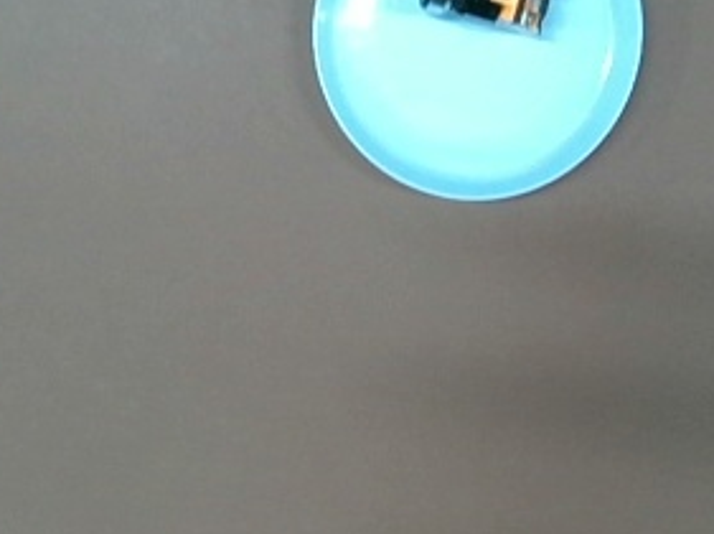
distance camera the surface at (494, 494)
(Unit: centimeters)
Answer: About 62 centimeters.
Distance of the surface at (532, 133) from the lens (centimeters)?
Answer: About 57 centimeters.
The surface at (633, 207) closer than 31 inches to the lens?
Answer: Yes.
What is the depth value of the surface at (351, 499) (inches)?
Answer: About 25 inches.
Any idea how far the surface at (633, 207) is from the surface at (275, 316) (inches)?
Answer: About 9 inches.
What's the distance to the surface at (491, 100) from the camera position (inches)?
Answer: About 22 inches.
